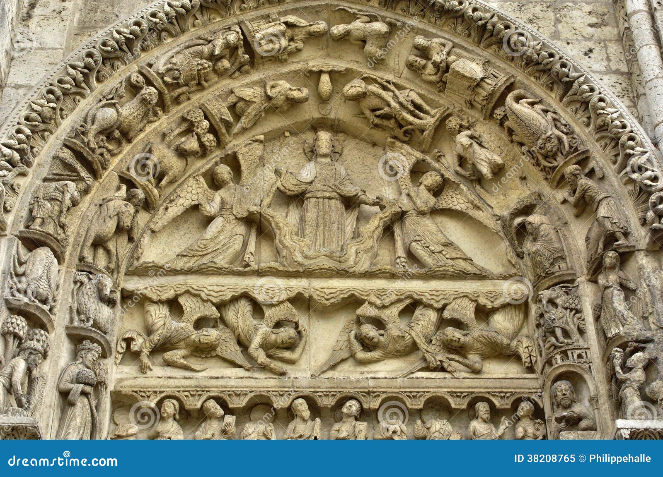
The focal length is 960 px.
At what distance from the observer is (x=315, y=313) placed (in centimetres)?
812

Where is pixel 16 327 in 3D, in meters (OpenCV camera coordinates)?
(-2.22, 0.63, 6.77)

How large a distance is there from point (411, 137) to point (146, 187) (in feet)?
8.26

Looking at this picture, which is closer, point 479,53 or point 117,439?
point 117,439

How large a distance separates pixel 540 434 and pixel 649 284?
1.41 m

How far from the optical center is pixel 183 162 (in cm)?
850

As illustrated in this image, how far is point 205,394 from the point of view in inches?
294

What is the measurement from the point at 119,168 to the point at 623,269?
418 cm

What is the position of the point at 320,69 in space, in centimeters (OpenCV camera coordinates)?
(-10, -159, 903)

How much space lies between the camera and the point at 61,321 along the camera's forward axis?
23.7 ft

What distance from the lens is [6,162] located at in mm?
7238

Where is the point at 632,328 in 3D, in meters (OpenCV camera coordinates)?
(2.19, 0.66, 6.99)

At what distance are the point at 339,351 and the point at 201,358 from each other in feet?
3.68

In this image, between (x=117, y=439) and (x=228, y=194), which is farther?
(x=228, y=194)

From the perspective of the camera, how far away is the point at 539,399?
751 cm

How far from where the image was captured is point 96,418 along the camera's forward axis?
712 centimetres

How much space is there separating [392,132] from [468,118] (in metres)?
0.73

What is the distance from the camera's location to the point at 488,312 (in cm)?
806

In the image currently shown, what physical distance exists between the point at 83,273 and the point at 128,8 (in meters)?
2.59

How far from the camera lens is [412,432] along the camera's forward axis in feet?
24.5
